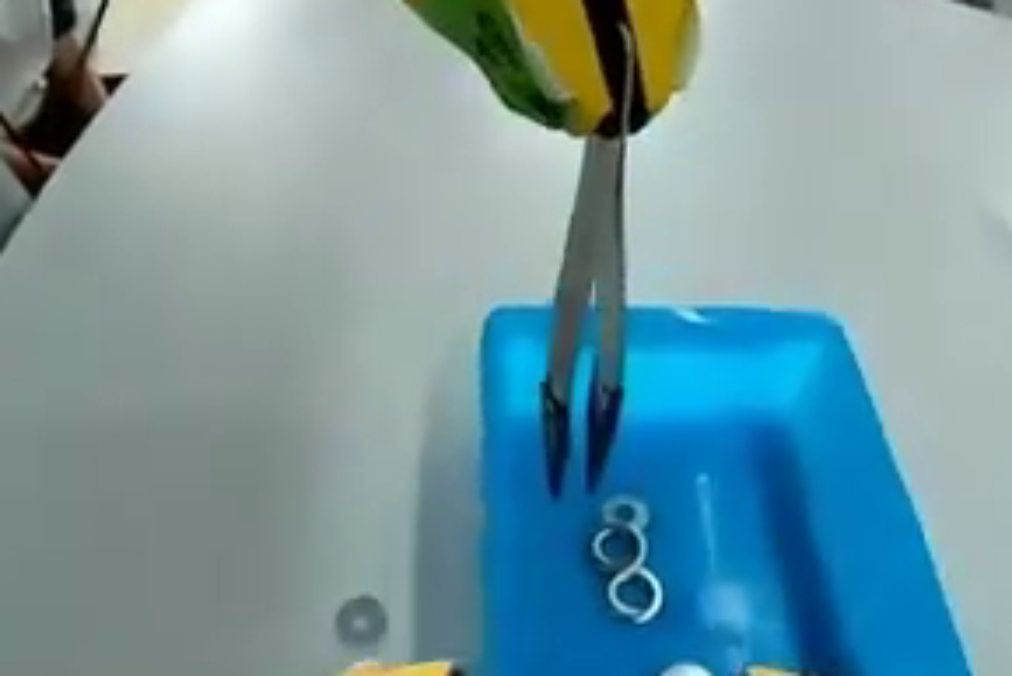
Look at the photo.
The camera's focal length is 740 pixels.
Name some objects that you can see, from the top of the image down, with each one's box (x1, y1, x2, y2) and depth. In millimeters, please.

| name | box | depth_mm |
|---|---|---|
| metal washer | [588, 522, 648, 574] | 234 |
| metal washer | [606, 567, 665, 627] | 223 |
| metal washer | [336, 595, 389, 644] | 205 |

